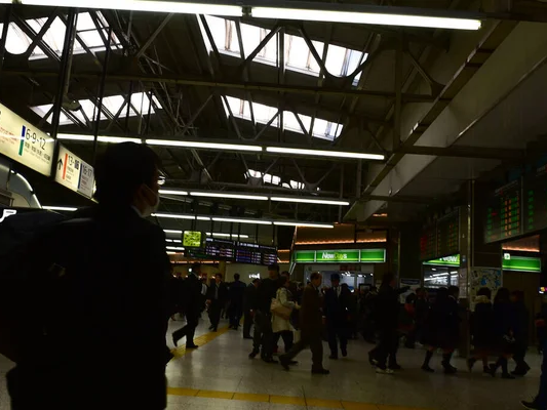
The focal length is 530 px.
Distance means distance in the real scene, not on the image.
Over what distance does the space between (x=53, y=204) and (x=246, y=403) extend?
15.2 meters

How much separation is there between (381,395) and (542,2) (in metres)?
4.52

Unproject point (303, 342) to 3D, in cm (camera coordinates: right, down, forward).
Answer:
(45, 209, 801)

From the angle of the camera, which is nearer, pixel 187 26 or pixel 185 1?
pixel 185 1

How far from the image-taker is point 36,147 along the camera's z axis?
6.72 metres

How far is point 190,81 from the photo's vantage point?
9.21m

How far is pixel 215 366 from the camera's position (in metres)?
7.79

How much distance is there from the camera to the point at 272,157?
1713 cm

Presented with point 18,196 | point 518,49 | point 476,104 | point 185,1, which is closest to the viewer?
point 185,1

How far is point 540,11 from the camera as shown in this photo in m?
4.29

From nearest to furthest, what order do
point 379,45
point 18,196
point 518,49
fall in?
point 518,49 → point 379,45 → point 18,196

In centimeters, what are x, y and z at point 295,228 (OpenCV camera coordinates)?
(104, 111, 2543)

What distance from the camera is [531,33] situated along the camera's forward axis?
5377mm

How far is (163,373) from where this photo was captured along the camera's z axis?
4.36ft

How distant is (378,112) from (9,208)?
8.09m

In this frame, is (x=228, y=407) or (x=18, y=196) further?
(x=18, y=196)

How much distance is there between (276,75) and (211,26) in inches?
68.7

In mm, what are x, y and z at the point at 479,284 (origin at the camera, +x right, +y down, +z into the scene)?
(3878, 1495, 9911)

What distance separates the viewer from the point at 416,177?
10099 millimetres

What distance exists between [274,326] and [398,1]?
17.9 feet

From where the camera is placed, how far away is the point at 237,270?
104 ft

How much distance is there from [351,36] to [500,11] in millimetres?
4680
